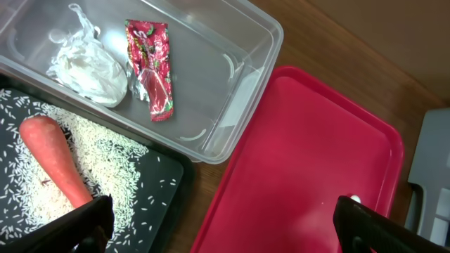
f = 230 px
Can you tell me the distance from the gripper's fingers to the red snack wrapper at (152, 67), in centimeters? 26.0 cm
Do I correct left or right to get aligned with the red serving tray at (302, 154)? right
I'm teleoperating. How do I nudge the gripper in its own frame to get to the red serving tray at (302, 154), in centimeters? right by 12.6 cm, down by 13.3 cm, forward by 24.4 cm
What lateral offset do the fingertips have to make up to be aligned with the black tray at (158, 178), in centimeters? left by 9.0 cm
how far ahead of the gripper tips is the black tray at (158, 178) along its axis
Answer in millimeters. 175 mm
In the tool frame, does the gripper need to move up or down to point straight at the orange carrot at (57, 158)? down
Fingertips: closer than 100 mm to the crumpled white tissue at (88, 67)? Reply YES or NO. NO
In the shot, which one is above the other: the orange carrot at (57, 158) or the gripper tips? the orange carrot at (57, 158)
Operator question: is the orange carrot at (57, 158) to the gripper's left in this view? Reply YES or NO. YES
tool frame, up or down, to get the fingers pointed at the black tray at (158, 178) down
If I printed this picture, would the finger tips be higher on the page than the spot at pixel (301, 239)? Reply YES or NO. YES
